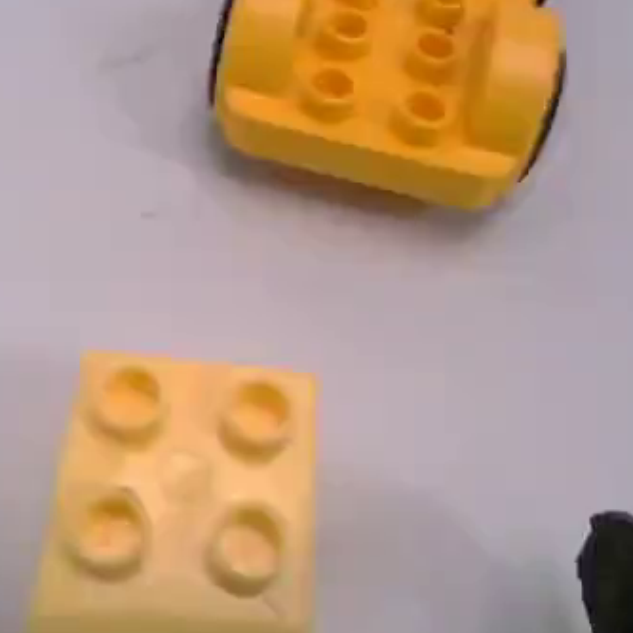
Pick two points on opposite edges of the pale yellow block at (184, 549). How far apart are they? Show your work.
Real span ~ 3.0 cm
Opposite edges: (46, 544), (312, 555)
Apparent span = sqrt((312 - 46)**2 + (555 - 544)**2) = 266 px
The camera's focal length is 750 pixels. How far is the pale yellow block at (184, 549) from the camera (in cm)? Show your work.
Depth = focal length * real span / apparent span = 750 * 3.0 / 266 = 8.5 cm
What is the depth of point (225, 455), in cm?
8.9
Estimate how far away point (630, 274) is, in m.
0.141
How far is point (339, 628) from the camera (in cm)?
10.3
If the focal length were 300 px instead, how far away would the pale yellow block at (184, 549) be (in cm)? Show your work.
Depth = focal length * real span / apparent span = 300 * 3.0 / 266 = 3.4 cm
